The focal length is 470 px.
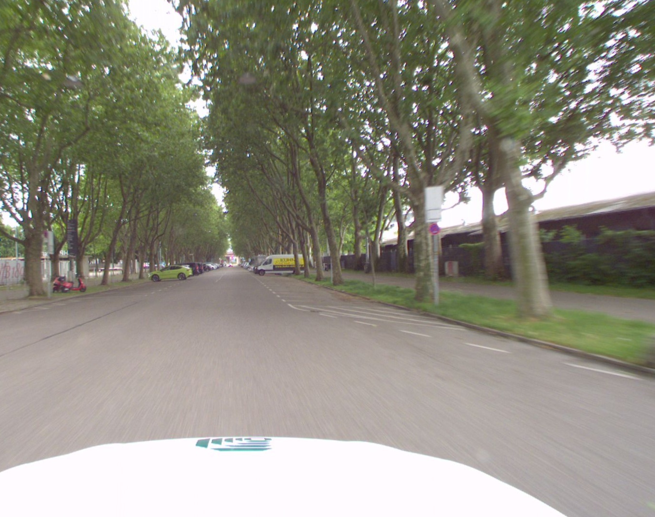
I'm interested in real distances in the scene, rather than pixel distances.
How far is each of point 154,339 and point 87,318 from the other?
5651 millimetres

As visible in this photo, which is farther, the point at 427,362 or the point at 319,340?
the point at 319,340

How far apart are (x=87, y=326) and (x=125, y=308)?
17.8ft

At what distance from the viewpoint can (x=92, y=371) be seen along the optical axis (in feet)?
20.6

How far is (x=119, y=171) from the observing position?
96.8 ft

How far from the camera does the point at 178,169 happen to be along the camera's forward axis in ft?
120

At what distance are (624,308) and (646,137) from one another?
64.6ft

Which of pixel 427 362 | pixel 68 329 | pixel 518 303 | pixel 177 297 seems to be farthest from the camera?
pixel 177 297

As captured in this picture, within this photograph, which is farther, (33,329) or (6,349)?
(33,329)

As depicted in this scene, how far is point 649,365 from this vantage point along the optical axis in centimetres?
782

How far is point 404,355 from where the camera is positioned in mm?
8110

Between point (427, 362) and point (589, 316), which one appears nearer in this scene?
point (427, 362)

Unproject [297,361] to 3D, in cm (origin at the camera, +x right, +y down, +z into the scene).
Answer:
(-54, 160, 737)

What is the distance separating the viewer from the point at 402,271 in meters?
41.9

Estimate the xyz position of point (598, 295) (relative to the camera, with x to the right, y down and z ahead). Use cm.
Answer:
(890, 126, 1840)

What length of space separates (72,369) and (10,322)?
8796 mm

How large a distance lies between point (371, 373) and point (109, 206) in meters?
56.4

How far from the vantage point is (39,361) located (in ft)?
22.8

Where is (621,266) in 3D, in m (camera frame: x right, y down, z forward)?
(10.97, 0.34, 21.14)

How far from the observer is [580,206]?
35.1 metres

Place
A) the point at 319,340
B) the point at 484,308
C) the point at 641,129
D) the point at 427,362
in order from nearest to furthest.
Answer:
the point at 427,362 < the point at 319,340 < the point at 484,308 < the point at 641,129

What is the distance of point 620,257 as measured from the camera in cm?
2161

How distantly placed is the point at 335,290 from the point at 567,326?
2000cm
